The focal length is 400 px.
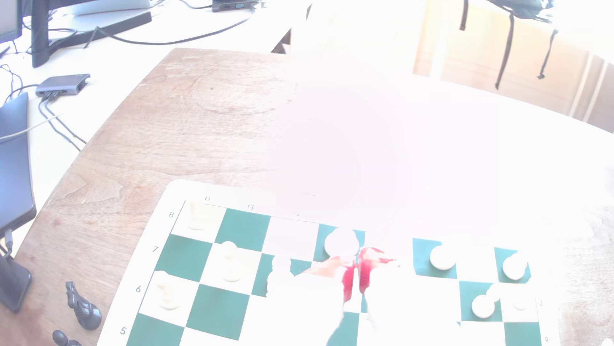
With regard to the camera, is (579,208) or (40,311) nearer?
(40,311)

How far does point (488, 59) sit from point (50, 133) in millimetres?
1974

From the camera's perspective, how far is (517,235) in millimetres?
318

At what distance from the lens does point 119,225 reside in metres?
0.281

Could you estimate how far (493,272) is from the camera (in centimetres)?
28.5

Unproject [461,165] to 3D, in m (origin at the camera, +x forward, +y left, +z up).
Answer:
(0.383, -0.142, 0.016)

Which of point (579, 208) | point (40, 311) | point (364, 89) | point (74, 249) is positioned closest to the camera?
point (40, 311)

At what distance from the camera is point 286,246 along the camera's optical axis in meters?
0.288

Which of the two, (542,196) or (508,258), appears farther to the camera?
(542,196)

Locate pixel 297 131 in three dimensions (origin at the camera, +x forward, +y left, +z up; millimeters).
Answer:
(395, 26, 50)

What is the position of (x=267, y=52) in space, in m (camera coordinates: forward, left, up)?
(0.566, 0.084, 0.194)

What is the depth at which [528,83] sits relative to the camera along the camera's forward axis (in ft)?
6.029

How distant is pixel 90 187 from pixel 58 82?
0.275m

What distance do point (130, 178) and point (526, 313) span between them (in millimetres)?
359

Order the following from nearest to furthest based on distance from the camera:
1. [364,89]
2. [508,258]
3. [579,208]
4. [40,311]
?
[40,311]
[508,258]
[579,208]
[364,89]

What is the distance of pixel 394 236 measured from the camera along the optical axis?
0.306 metres

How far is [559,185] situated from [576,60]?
1832 millimetres

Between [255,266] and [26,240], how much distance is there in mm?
221

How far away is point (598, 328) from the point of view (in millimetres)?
240

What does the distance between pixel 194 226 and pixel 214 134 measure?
0.120 metres

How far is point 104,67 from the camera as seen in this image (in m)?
0.496

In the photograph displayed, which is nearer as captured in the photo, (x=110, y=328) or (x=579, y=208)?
(x=110, y=328)

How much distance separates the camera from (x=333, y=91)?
1.520 feet
